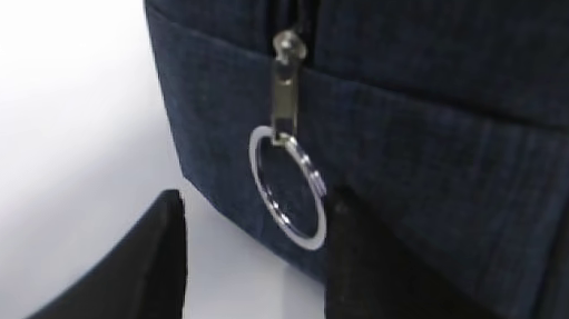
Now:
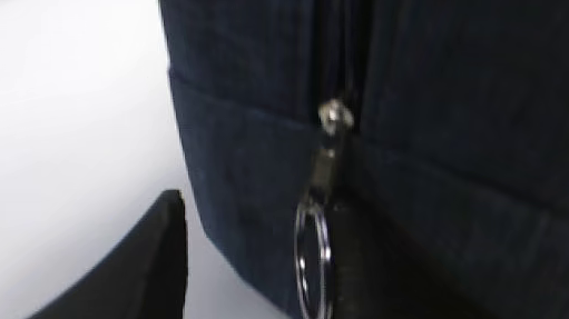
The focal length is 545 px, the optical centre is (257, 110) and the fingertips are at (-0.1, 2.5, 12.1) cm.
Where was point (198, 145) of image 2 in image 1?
[170, 72]
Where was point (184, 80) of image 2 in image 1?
[156, 7]
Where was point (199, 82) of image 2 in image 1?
[169, 10]
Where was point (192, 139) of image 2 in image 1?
[165, 66]
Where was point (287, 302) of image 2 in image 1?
[261, 231]
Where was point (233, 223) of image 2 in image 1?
[206, 158]
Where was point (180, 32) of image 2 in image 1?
out of view
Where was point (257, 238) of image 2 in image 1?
[228, 171]
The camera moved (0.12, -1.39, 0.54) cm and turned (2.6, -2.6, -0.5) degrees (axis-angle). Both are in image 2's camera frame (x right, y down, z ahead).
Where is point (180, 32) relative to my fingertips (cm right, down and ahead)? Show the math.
In image 1: out of view, so can't triangulate
Depth by eye ≈ 11.7 cm
Right of the camera = (x − centre x) × depth ÷ focal length = (180 − 257) × 11.7 ÷ 545 = -1.7 cm
Down from the camera = (y − centre y) × depth ÷ focal length = (32 − 110) × 11.7 ÷ 545 = -1.7 cm
From the fingertips = (right, down, depth) − fingertips = (-1.7, -1.7, 11.7) − (-0.1, 2.5, 12.1) = (-1.6, -4.2, -0.4) cm
Is that point where the fingertips would close? no
